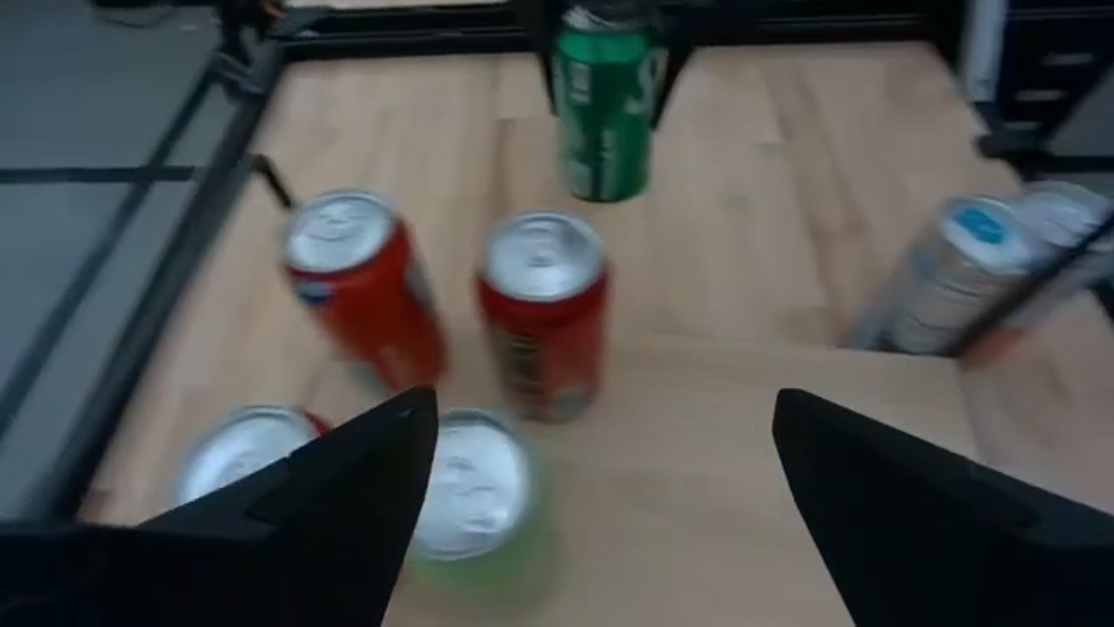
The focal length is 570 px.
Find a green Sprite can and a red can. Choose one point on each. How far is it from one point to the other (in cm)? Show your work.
Green Sprite can: pixel (481, 542), depth ≈ 18.9 cm
Red can: pixel (543, 272), depth ≈ 25.0 cm
Gap across the image ≈ 9.7 cm
Depth gap = 25.0 − 18.9 = 6.1 cm
Distance = √(gap across the image² + depth gap²) = √(9.7² + 6.1²) = 11.5 cm
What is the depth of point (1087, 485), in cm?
35.3
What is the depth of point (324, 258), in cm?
25.9
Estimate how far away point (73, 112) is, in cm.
197.8
